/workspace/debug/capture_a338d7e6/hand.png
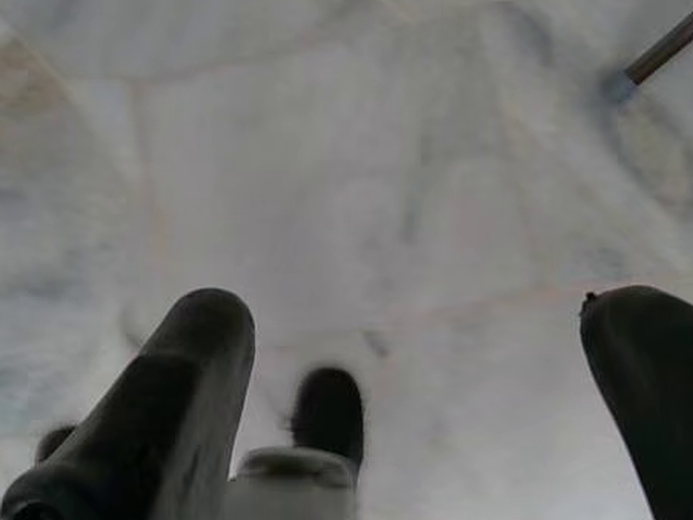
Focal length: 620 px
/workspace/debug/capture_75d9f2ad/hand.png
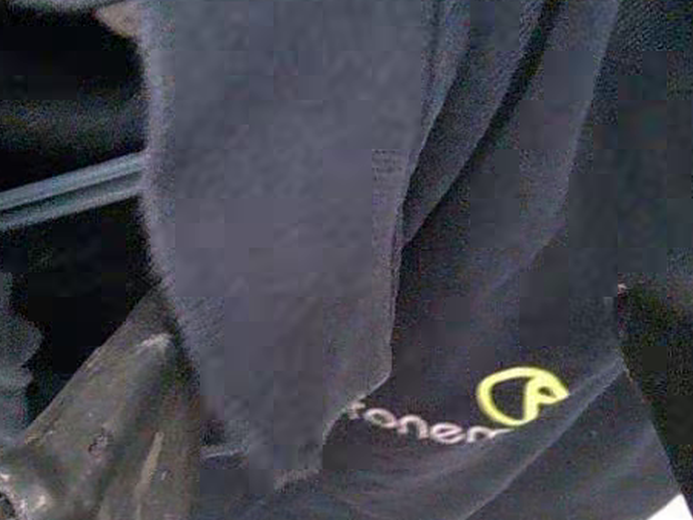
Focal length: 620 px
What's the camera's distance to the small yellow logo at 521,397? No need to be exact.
Roughly 0.15 meters from the viewpoint.
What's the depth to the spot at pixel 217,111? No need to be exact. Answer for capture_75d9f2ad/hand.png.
The depth is 0.07 meters.
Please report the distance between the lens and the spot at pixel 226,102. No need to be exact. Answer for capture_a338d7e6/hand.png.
I'd say 0.66 meters.
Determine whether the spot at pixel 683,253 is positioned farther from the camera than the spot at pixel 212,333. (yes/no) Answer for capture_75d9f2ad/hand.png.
yes
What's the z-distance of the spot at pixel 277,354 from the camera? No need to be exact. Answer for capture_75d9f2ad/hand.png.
About 0.08 meters.
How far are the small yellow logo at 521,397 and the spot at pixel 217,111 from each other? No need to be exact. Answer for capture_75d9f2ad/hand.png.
Just about 0.11 meters.
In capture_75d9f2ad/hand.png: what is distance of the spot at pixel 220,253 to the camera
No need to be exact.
That's 0.07 meters.
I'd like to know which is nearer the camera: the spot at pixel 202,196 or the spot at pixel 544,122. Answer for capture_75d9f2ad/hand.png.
The spot at pixel 202,196 is nearer the lens.
